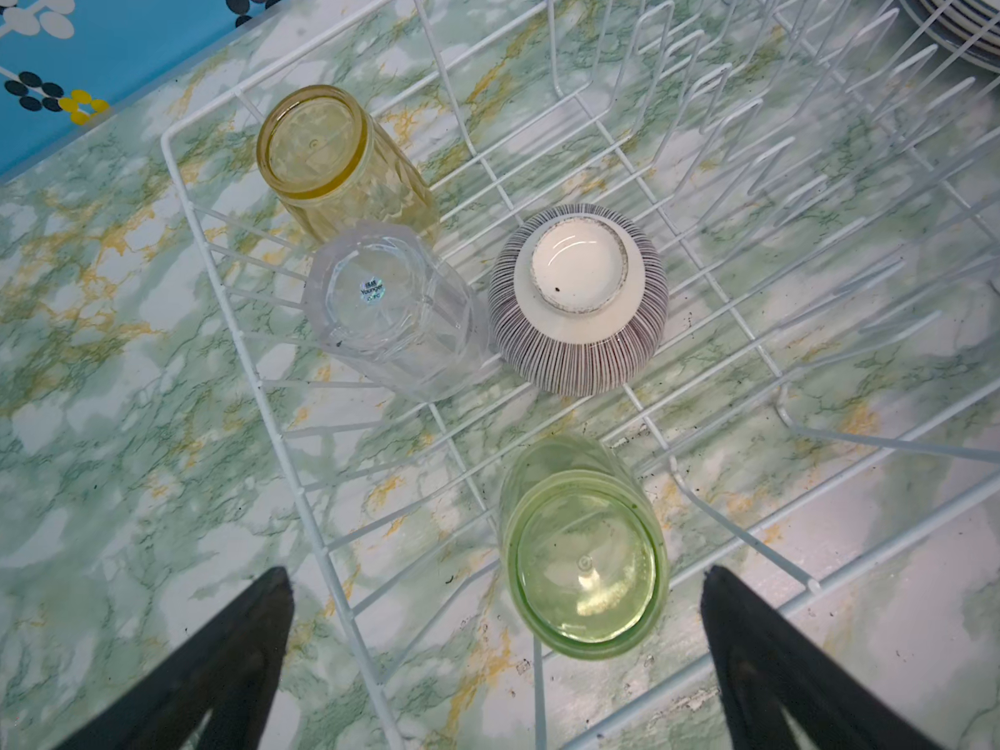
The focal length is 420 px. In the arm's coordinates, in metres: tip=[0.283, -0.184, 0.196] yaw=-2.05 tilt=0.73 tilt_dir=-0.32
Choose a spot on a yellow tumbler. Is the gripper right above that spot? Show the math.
Yellow tumbler: pixel (315, 142)
Spot straight below the gripper: (516, 535)
Error right in the image: about -0.102 m
Error up in the image: about 0.178 m
Image right, in the arm's axes = (cos(yaw), sin(yaw)) = (cos(-2.05), sin(-2.05)) = (-0.461, -0.887)
Image up, in the arm's axes = (-sin(yaw), cos(yaw)) = (0.887, -0.461)
Move = error right * image right + error up * image up = -0.102 * (-0.461, -0.887) + 0.178 * (0.887, -0.461) = (0.205, 0.008) m
Target = tip + move = (0.283, -0.184) + (0.205, 0.008) = (0.488, -0.176) m
Length of the move = sqrt(0.205^2 + 0.008^2) = 0.205 m
Lined up (within 0.02 m)? 0.205 >= 0.02, so no
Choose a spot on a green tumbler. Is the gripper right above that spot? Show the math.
Green tumbler: pixel (581, 564)
Spot straight below the gripper: (516, 535)
Error right in the image: about 0.024 m
Error up in the image: about -0.010 m
Image right, in the arm's axes = (cos(yaw), sin(yaw)) = (cos(-2.05), sin(-2.05)) = (-0.461, -0.887)
Image up, in the arm's axes = (-sin(yaw), cos(yaw)) = (0.887, -0.461)
Move = error right * image right + error up * image up = 0.024 * (-0.461, -0.887) + (-0.010) * (0.887, -0.461) = (-0.020, -0.017) m
Target = tip + move = (0.283, -0.184) + (-0.020, -0.017) = (0.263, -0.201) m
Length of the move = sqrt((-0.020)^2 + (-0.017)^2) = 0.026 m
Lined up (within 0.02 m)? 0.026 >= 0.02, so no
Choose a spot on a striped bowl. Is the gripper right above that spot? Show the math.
Striped bowl: pixel (578, 304)
Spot straight below the gripper: (516, 535)
Error right in the image: about 0.032 m
Error up in the image: about 0.099 m
Image right, in the arm's axes = (cos(yaw), sin(yaw)) = (cos(-2.05), sin(-2.05)) = (-0.461, -0.887)
Image up, in the arm's axes = (-sin(yaw), cos(yaw)) = (0.887, -0.461)
Move = error right * image right + error up * image up = 0.032 * (-0.461, -0.887) + 0.099 * (0.887, -0.461) = (0.073, -0.074) m
Target = tip + move = (0.283, -0.184) + (0.073, -0.074) = (0.356, -0.258) m
Length of the move = sqrt(0.073^2 + (-0.074)^2) = 0.104 m
Lined up (within 0.02 m)? 0.104 >= 0.02, so no
